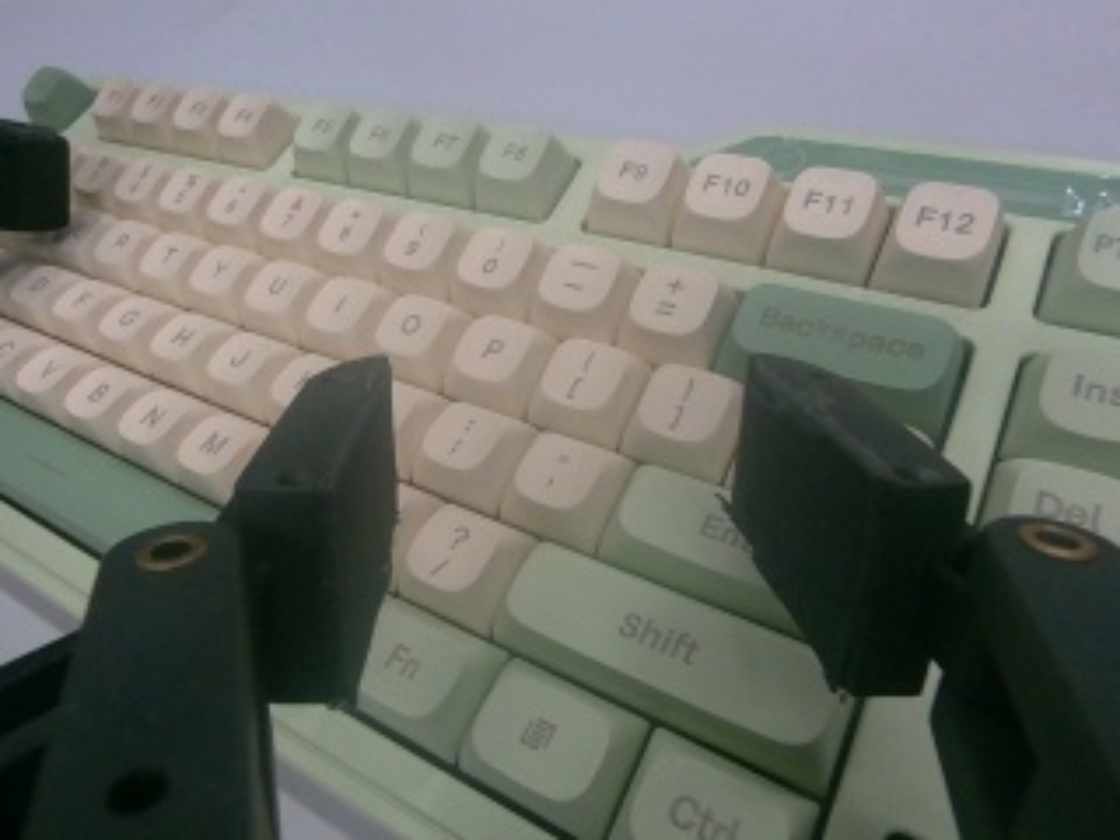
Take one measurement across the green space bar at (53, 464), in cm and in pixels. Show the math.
Physical size ≈ 1.8 cm
Edges: (28, 513), (69, 433)
Size in pixels = √((69 - 28)² + (513 - 433)²) = 90 px
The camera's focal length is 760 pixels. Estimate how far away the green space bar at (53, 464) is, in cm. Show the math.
Distance = focal length · physical size / size in pixels = 760 · 1.8 / 90 = 15.2 cm
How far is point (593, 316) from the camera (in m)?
0.140
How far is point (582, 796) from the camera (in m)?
0.097
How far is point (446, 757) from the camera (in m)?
0.110
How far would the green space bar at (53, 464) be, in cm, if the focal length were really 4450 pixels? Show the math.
Distance = focal length · physical size / size in pixels = 4450 · 1.8 / 90 = 89.0 cm
